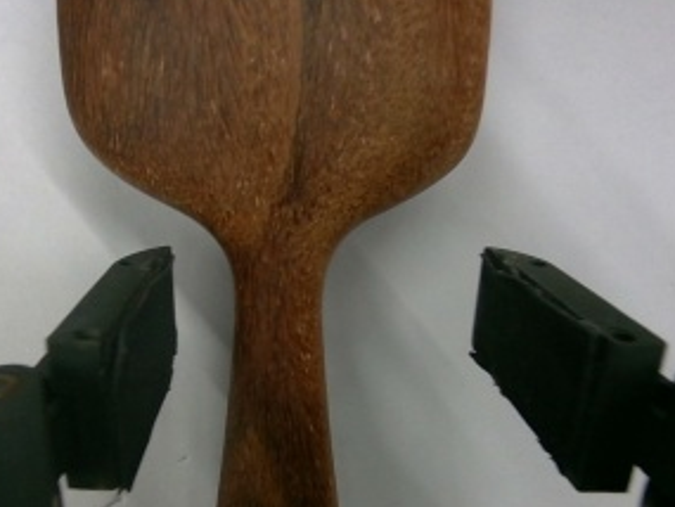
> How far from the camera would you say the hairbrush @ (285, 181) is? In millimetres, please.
77 mm
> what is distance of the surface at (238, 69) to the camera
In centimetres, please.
7 cm
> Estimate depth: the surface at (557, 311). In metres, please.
0.08 m
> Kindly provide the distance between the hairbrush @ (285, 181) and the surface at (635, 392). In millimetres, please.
55 mm
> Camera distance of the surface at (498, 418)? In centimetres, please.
13 cm
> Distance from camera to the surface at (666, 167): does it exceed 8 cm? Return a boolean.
true
